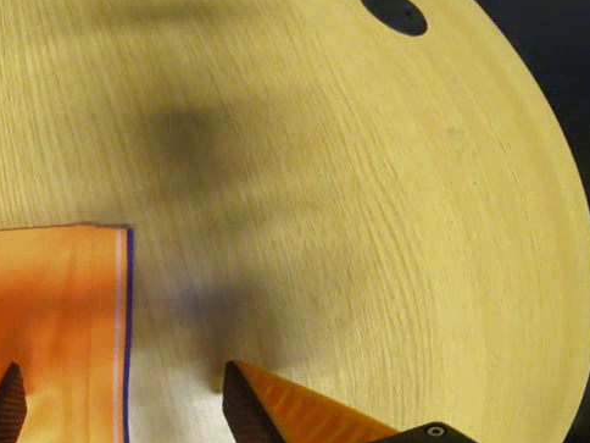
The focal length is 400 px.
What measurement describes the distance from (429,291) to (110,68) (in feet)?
0.659

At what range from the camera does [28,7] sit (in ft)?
0.479

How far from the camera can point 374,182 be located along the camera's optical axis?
0.194 m

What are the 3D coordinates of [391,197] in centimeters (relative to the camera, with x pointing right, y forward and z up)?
(5.1, 19.6, 1.3)

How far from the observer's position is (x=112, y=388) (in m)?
0.132

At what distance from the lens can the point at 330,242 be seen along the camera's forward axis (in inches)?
7.03

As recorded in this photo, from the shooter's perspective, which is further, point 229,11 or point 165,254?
point 229,11

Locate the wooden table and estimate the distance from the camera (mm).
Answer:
(307, 166), 182 mm

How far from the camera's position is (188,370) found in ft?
0.476

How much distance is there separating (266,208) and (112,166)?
6.9 cm

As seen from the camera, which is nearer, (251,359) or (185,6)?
(251,359)

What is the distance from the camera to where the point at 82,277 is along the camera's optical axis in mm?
136

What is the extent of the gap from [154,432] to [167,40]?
207 millimetres

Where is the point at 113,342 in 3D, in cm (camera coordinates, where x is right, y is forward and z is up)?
(-6.7, 13.6, -5.5)

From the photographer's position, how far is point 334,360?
0.170 m

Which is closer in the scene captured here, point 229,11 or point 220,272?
point 220,272

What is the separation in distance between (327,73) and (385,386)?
7.01 inches

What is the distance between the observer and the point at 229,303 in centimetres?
15.6
